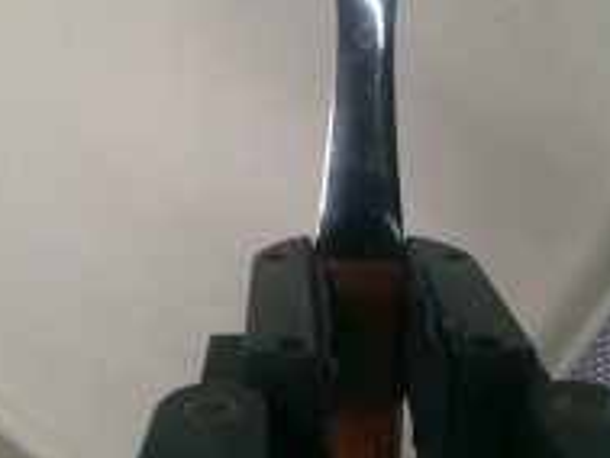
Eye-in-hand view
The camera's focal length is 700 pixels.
Prompt: camera to the spot at pixel 140,198 distance pls
[a] 4.7 inches [b] 7.4 inches
Response: b

Prompt: camera to the spot at pixel 192,140 distance pls
[a] 1.7 inches [b] 3.4 inches [c] 0.8 inches [d] 7.1 inches
Response: d

Prompt: camera to the spot at pixel 127,362 distance pls
[a] 7.8 inches [b] 5.4 inches
Response: a

Prompt: camera to the spot at pixel 340,149 distance pls
[a] 1.0 inches [b] 1.9 inches [c] 3.6 inches
Response: c

Prompt: camera to the spot at pixel 369,275 distance pls
[a] 1.7 inches [b] 3.6 inches [c] 0.8 inches
Response: b

Prompt: camera to the spot at pixel 447,127 distance pls
[a] 6.3 inches [b] 10.4 inches
Response: a

Prompt: Please report the distance between the lens and the spot at pixel 605,85.
[a] 3.3 inches [b] 10.4 inches [c] 18.5 inches [d] 5.9 inches
Response: d

